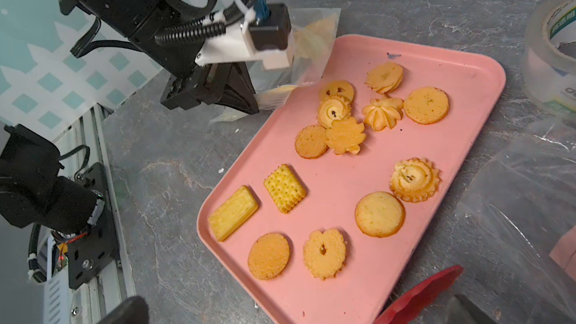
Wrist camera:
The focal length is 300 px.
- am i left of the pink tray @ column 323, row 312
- Yep
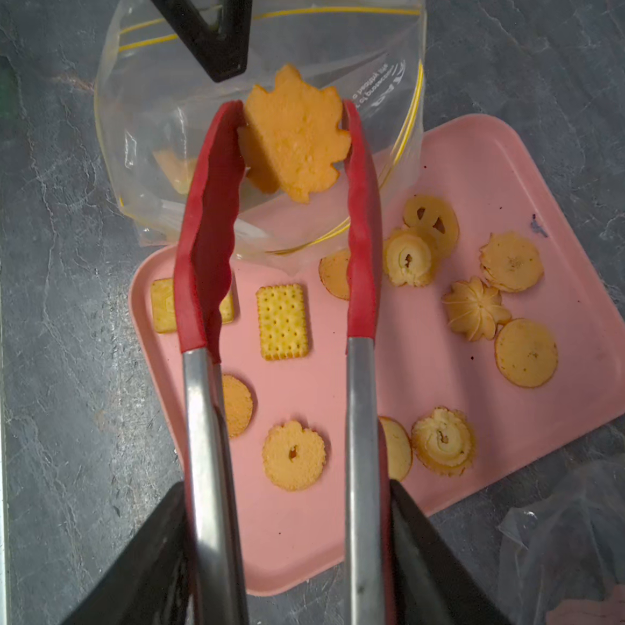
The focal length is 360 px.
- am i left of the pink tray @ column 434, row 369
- Yep
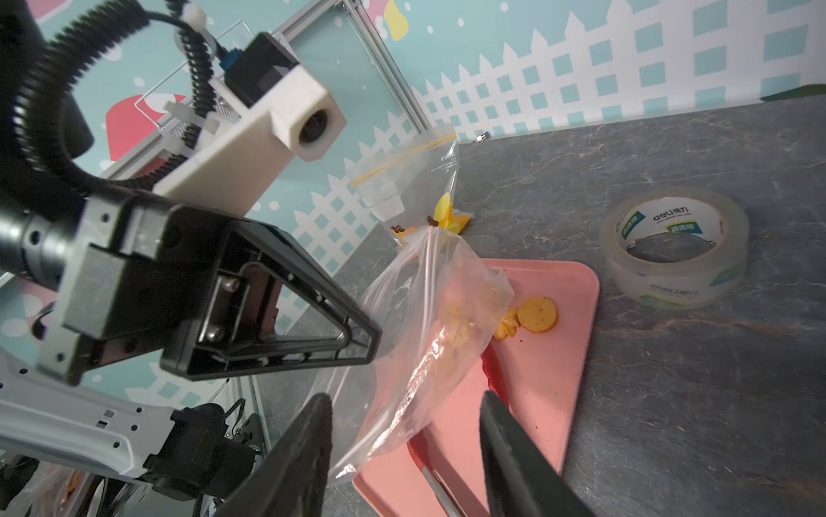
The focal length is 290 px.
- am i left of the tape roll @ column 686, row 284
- Yep
